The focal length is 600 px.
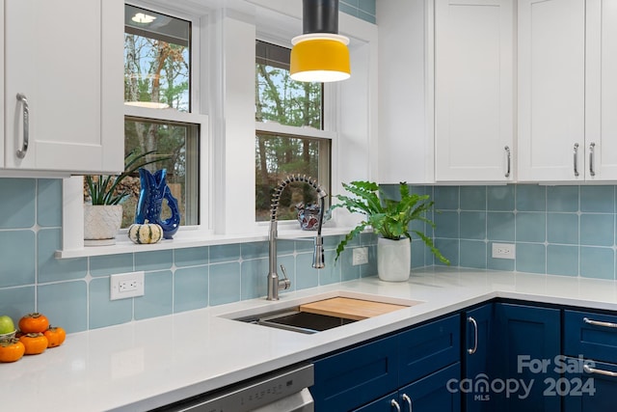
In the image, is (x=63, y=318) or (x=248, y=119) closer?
(x=63, y=318)

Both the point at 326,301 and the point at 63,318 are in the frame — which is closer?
the point at 63,318

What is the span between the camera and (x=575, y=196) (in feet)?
10.5

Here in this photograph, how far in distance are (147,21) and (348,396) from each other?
62.8 inches

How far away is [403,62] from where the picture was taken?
3.15m

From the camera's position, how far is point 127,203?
2.31 meters

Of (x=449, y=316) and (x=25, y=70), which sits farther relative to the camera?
(x=449, y=316)

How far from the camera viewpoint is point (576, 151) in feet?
9.45

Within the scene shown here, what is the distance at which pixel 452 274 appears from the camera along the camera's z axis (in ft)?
10.8

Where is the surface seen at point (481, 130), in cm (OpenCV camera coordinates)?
(88, -38, 307)

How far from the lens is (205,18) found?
253 cm

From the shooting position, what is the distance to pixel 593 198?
3.14 m

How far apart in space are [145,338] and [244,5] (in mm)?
1407

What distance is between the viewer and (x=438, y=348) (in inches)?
93.5

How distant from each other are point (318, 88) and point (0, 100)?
1985mm

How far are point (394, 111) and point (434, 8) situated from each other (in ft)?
1.79

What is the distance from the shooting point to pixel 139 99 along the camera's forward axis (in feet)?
7.68

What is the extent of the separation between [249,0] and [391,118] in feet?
3.48

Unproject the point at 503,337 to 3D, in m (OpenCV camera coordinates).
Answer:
(0.88, 0.59, 2.74)

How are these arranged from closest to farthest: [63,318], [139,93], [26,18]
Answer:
[26,18] → [63,318] → [139,93]

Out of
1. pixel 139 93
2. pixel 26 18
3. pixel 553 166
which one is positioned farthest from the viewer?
pixel 553 166

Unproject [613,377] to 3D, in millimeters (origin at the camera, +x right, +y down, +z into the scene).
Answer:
(1234, 694, 2447)

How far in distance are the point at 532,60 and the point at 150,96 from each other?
187 cm
